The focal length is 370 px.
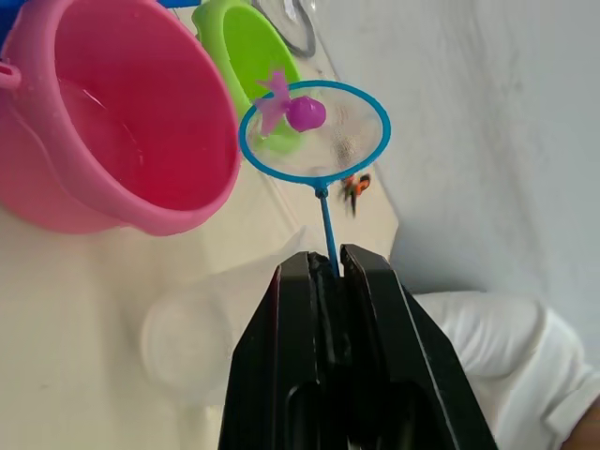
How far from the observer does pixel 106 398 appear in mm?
215

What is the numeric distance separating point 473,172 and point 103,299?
28.80 inches

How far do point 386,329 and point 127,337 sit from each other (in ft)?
0.72

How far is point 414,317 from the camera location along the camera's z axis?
0.07 meters

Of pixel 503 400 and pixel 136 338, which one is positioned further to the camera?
pixel 503 400

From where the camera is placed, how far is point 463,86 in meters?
0.68

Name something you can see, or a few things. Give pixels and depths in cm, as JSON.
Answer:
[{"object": "pink bucket", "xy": [123, 140], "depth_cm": 24.7}]

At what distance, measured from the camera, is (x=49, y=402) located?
191mm

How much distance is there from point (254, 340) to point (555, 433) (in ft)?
2.95

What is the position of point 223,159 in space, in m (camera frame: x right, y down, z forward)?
(-0.044, -0.037, 0.211)

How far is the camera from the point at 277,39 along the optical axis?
32.5 cm

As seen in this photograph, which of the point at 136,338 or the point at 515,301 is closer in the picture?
the point at 136,338

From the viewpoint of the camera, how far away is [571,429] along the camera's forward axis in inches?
27.62

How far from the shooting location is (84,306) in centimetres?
21.7

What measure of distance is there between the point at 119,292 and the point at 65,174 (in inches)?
4.60

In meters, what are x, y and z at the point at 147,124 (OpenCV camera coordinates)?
(-0.101, -0.066, 0.243)

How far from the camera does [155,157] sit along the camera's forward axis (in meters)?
0.25

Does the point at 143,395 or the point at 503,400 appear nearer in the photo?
the point at 143,395
